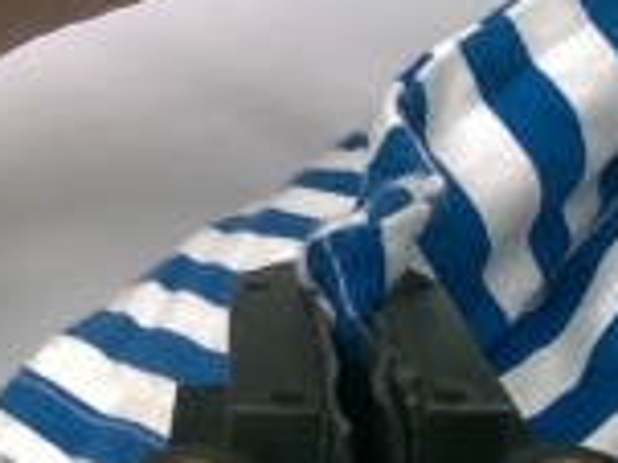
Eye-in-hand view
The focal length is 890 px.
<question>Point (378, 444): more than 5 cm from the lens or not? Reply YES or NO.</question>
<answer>YES</answer>
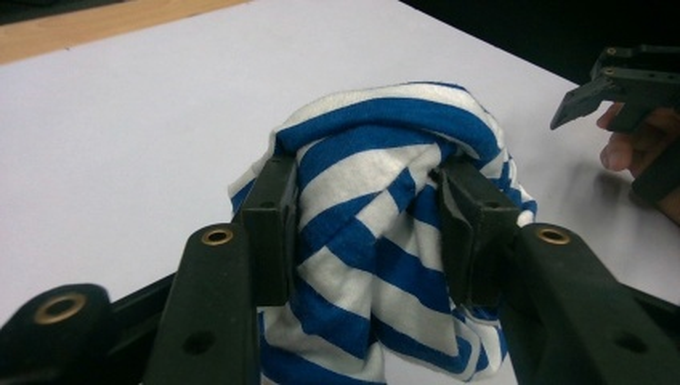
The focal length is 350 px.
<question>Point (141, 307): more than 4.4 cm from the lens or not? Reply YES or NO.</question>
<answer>YES</answer>
